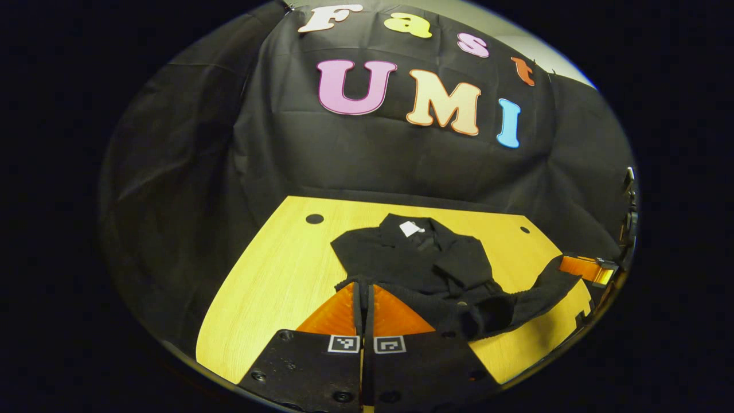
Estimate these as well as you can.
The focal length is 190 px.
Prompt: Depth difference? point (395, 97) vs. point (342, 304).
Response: 46.7 centimeters.

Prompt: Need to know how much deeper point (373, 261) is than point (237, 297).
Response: 14.4 centimeters.

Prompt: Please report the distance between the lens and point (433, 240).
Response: 44.5 centimeters.

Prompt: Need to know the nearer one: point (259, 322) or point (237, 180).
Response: Point (259, 322).

